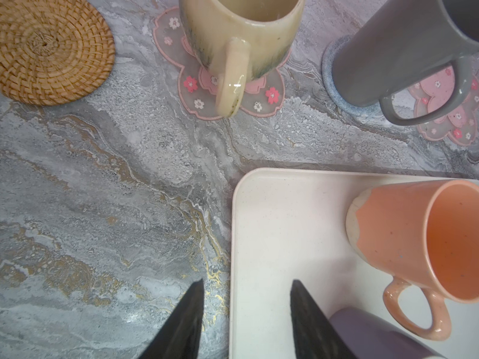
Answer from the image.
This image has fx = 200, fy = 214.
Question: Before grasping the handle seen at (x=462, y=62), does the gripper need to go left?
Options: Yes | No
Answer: No

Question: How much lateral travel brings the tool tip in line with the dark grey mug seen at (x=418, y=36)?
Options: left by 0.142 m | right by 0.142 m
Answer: right by 0.142 m

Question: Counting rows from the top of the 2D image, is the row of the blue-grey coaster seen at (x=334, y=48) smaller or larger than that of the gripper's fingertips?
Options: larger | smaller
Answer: smaller

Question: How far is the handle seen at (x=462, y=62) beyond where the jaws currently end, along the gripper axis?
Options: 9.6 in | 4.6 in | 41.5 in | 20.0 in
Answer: 4.6 in

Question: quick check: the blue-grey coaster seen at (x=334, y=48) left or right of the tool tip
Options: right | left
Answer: right

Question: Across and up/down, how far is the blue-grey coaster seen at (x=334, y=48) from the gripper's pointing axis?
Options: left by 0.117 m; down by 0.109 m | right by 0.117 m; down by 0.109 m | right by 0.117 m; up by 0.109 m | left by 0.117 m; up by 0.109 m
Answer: right by 0.117 m; up by 0.109 m

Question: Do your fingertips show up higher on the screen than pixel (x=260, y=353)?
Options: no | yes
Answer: yes

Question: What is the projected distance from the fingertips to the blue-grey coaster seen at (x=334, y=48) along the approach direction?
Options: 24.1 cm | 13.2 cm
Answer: 24.1 cm

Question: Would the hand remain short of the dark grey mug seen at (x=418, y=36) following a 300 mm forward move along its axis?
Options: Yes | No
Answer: No

